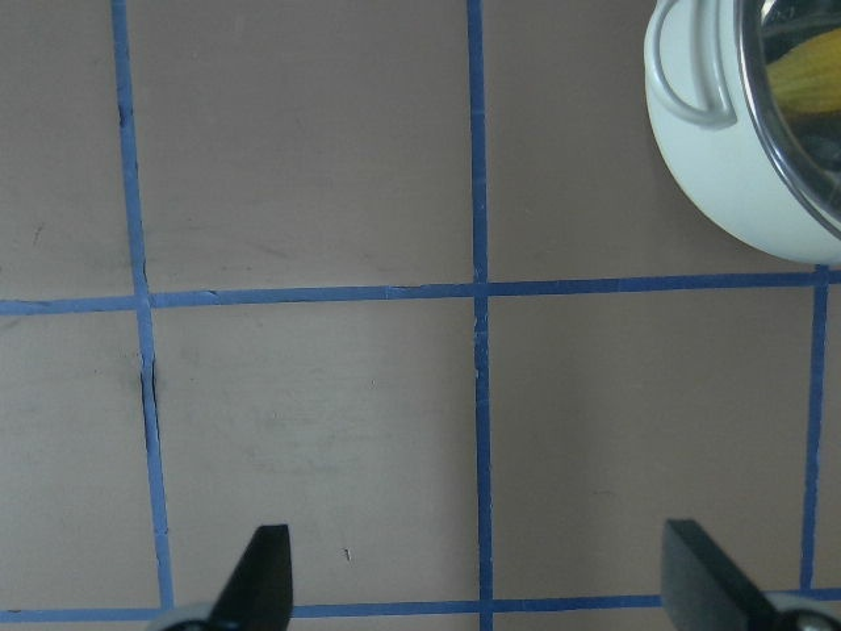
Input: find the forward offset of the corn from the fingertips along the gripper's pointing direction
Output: 185 mm
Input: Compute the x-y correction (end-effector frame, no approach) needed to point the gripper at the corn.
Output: Right by 194 mm, up by 169 mm
